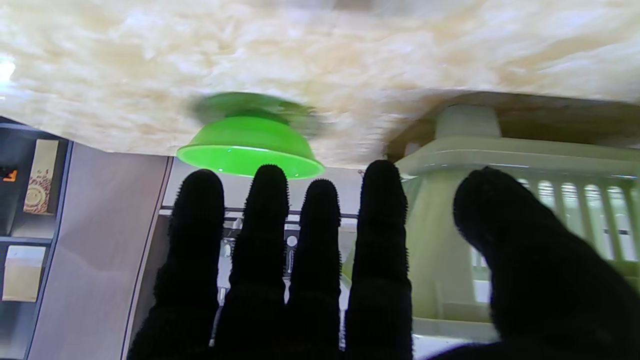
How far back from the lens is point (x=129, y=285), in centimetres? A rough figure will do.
About 51 centimetres.
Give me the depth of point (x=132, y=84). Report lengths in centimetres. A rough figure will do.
About 27 centimetres.
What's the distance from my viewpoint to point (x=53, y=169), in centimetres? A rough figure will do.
About 59 centimetres.
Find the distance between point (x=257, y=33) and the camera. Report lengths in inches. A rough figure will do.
About 7 inches.
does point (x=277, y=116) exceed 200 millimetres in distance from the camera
Yes.
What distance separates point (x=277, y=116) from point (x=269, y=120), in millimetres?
About 24 millimetres.
